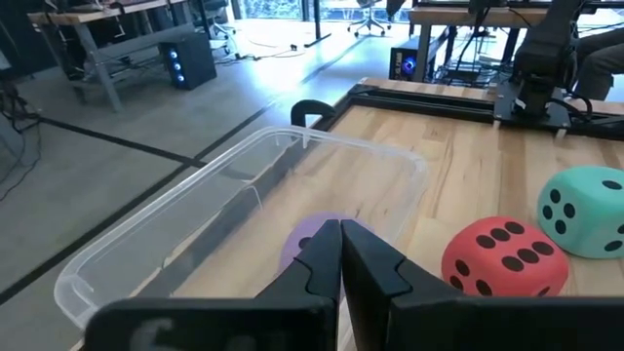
### If this image were split down the middle into two tiles, which tile would hold the red die at pixel x=503, y=261, left or right?
A: left B: right
B

### Where, right or left, would the cyan die at pixel x=581, y=195 be in a left-right mirrored copy of the picture?
A: left B: right
A

### To move the cyan die at pixel x=581, y=195 to the centre of the picture, should it be slid left or right?
A: left B: right
A

